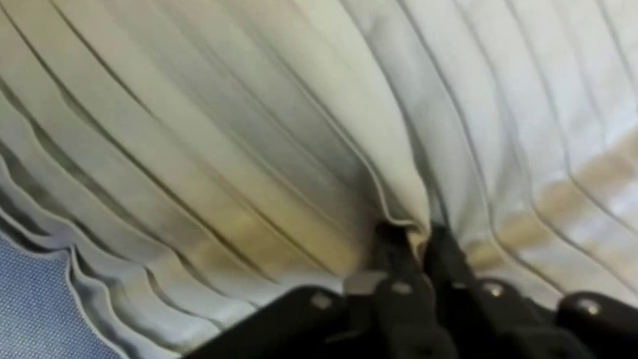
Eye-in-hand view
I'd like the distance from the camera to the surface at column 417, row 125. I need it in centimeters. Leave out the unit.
16.5
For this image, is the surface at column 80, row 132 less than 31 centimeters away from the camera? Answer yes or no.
Yes
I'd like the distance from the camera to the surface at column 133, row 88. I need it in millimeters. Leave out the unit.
155
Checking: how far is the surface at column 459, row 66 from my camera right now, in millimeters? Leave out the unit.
165
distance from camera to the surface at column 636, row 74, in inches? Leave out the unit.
7.7
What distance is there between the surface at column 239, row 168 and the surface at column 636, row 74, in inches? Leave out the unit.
5.2
